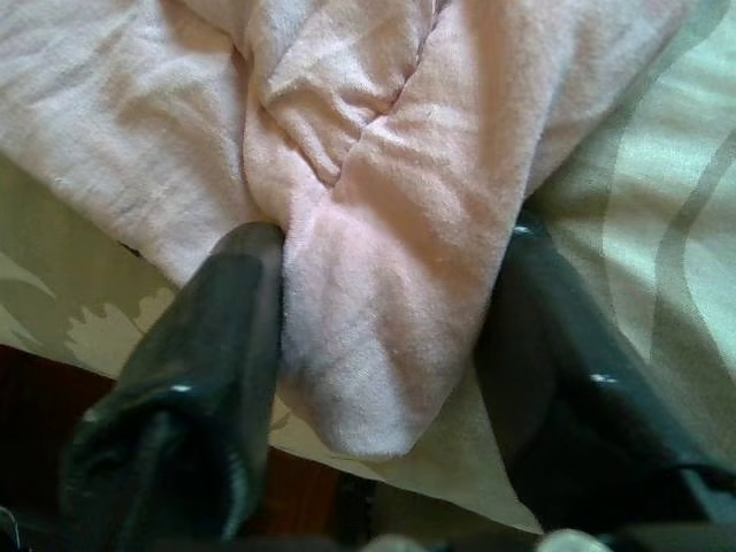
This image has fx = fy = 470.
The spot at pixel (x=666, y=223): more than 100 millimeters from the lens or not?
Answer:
nope
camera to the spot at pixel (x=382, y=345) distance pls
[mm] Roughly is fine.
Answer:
roughly 80 millimeters
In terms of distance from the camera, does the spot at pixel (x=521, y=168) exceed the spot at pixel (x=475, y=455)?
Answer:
nope
